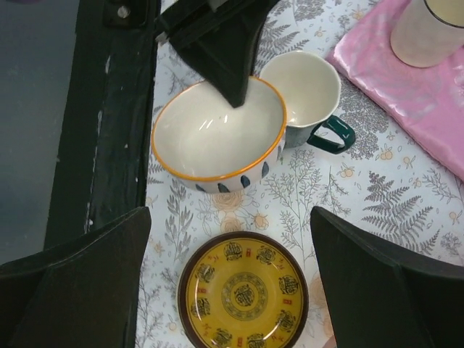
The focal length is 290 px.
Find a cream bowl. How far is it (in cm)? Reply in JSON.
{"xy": [220, 148], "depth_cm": 26.7}
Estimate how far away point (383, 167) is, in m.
0.375
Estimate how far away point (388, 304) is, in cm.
7.3
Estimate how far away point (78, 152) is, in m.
0.396
